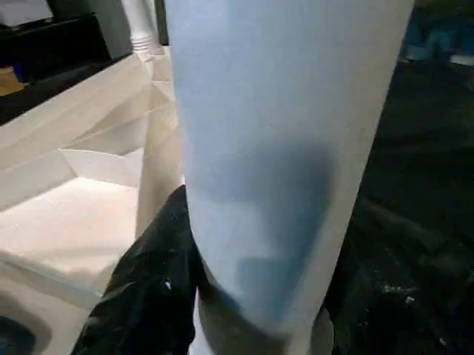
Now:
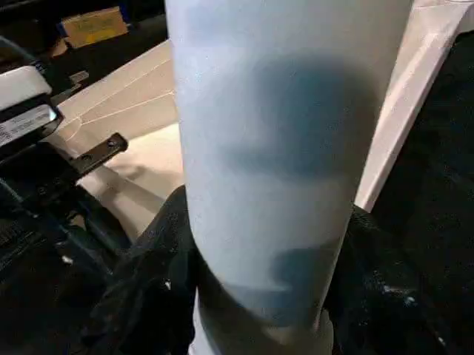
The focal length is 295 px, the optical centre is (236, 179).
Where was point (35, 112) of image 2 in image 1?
out of view
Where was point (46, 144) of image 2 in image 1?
out of view
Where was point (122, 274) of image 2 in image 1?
on the gripper
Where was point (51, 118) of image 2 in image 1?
out of view
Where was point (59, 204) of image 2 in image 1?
out of view
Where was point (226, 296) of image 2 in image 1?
on the gripper
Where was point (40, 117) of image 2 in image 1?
out of view
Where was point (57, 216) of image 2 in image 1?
out of view
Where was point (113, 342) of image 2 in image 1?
on the gripper
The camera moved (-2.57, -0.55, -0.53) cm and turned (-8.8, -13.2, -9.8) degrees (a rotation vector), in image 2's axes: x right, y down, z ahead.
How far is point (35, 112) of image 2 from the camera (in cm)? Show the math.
Same point in image 1: out of view, so can't triangulate
Depth by eye: about 15.1 cm
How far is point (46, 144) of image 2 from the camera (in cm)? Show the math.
Same point in image 1: out of view, so can't triangulate
Depth by eye: about 20.2 cm
